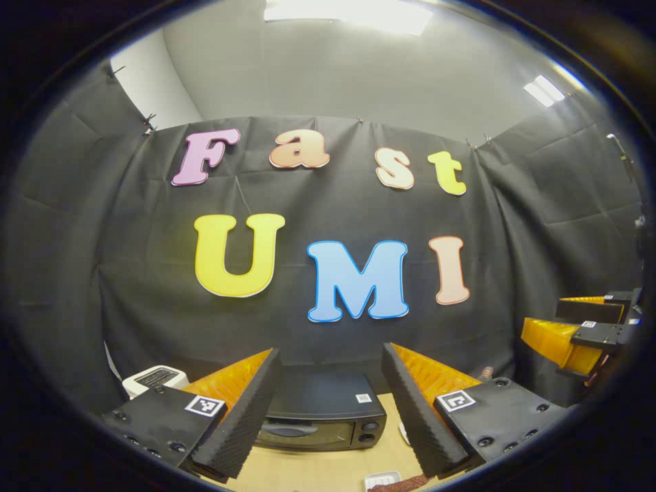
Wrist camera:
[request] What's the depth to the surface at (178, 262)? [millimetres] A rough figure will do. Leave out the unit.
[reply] 672
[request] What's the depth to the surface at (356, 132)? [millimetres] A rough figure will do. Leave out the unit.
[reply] 908
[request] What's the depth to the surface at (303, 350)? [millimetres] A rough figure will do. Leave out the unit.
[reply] 666
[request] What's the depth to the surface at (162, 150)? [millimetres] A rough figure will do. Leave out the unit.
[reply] 758
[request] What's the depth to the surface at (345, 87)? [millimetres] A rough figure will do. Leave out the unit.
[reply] 1581
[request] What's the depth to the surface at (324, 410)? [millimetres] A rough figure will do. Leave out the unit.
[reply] 343
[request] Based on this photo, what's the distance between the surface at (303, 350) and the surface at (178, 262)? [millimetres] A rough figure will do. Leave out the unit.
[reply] 582
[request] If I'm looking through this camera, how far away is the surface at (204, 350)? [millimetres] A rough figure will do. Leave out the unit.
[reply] 608
